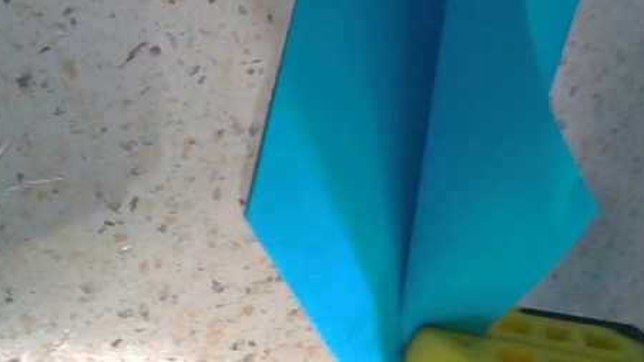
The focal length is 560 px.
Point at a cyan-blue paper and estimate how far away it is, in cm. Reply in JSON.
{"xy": [419, 194], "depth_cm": 15.4}
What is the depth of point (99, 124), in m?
0.11
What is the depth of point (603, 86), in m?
0.19
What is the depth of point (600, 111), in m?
0.20
